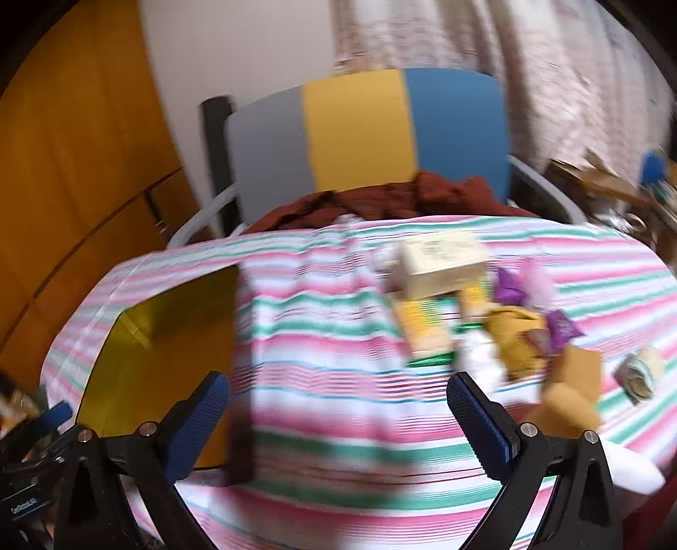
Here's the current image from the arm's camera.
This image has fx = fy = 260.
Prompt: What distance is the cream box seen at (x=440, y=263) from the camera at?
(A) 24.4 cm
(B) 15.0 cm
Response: (A)

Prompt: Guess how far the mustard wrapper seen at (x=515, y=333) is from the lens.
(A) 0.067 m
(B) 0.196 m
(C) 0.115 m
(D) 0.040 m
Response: (B)

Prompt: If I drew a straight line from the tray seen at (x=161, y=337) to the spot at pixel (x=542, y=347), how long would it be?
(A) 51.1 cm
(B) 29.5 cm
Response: (A)

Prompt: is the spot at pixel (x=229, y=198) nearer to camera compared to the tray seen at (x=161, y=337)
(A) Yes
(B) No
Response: (B)

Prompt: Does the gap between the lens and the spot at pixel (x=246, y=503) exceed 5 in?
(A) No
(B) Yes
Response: (B)

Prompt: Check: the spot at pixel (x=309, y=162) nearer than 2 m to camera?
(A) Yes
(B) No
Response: (A)

